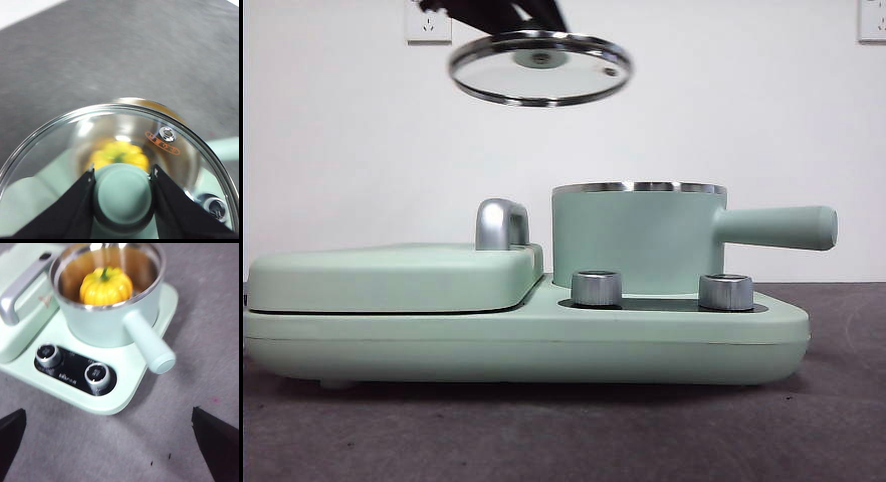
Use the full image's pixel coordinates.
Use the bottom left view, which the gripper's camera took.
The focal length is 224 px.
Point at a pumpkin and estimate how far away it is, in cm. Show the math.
Position in the image: (105, 286)
Edge pixels: (80, 287), (132, 284)
Apparent size = √((132 − 80)² + (287 − 284)²) = 52 px
Real size ≈ 8.1 cm
Depth = focal length × real size ÷ apparent size = 224 × 8.1 ÷ 52 = 34.9 cm
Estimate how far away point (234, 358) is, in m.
0.367
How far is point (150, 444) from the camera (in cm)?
31.2
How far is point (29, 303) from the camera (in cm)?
35.1
